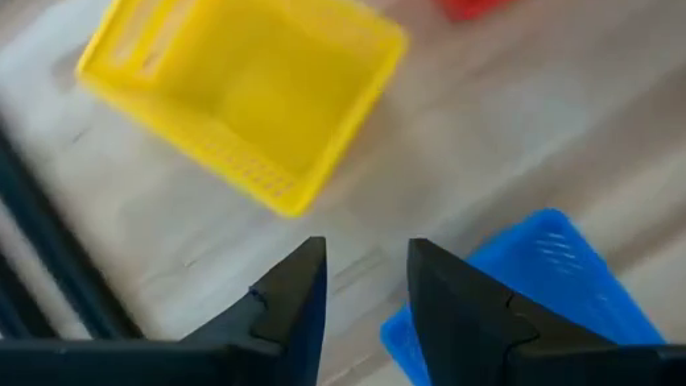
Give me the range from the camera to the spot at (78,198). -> 302 millimetres.
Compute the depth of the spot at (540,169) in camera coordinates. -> 274 millimetres.
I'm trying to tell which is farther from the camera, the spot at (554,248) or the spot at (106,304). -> The spot at (106,304).
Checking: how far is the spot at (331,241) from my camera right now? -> 290 millimetres.
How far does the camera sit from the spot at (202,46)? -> 283 millimetres.
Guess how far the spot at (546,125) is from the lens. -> 271 millimetres.
